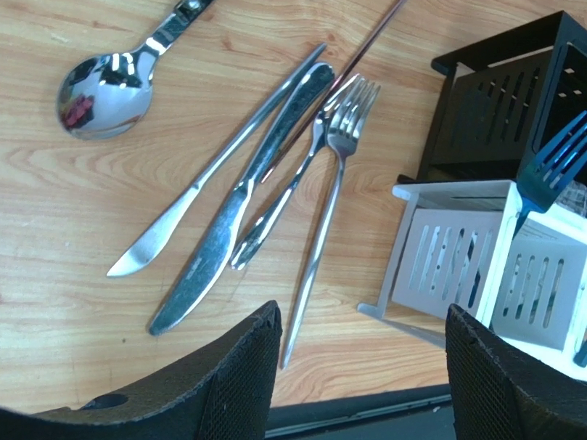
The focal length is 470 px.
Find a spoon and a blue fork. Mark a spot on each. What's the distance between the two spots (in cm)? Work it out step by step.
Spoon: pixel (104, 93), depth ≈ 25.3 cm
Blue fork: pixel (546, 176), depth ≈ 27.9 cm
Difference across the image ≈ 25.2 cm
Depth difference = 27.9 − 25.3 = 2.6 cm
Straight-line distance = √(difference across the image² + depth difference²) = √(25.2² + 2.6²) = 25.3 cm
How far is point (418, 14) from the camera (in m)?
0.382
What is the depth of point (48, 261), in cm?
27.8
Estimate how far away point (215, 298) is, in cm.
32.9
